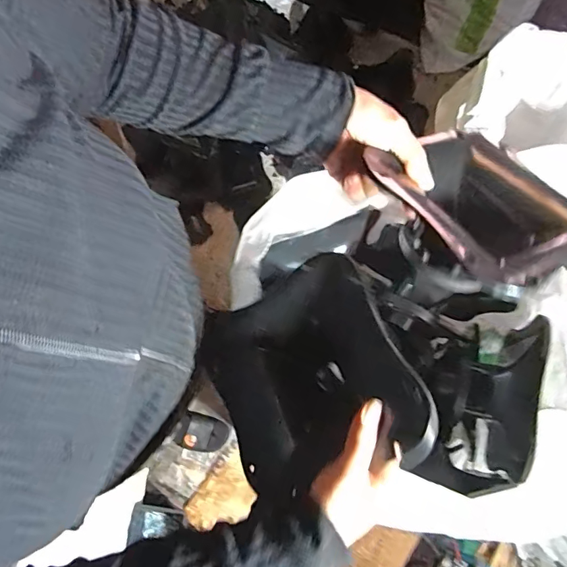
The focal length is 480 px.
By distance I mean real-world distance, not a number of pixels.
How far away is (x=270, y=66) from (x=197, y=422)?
3.456 ft

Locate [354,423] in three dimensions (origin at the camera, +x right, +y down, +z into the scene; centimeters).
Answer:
(5.2, 11.0, 37.2)

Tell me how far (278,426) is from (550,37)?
913 millimetres

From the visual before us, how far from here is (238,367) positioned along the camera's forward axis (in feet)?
1.500

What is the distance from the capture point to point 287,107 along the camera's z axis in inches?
17.04

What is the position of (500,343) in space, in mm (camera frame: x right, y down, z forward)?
(305, 89, 716)

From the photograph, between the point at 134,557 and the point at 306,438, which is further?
the point at 306,438

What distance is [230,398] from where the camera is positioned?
1.482 ft

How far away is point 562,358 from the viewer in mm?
535

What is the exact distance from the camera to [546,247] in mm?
445

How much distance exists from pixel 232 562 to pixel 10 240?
264 mm

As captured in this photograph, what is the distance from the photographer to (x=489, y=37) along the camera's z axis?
1.702 meters

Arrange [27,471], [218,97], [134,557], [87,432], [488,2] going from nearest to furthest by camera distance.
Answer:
1. [27,471]
2. [87,432]
3. [134,557]
4. [218,97]
5. [488,2]

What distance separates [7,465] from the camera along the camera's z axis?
0.666 ft

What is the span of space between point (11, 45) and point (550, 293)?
0.562m

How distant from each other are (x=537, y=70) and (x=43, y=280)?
1.078 m

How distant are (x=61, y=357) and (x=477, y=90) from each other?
0.940 m

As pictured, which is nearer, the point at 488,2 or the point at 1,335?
the point at 1,335

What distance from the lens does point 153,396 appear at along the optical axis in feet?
1.155

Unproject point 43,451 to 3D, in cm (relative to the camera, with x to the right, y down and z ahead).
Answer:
(-11.8, 8.2, 21.8)

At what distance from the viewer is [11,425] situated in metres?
0.200

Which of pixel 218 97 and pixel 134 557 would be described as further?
pixel 218 97

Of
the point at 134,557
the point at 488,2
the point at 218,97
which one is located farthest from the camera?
the point at 488,2
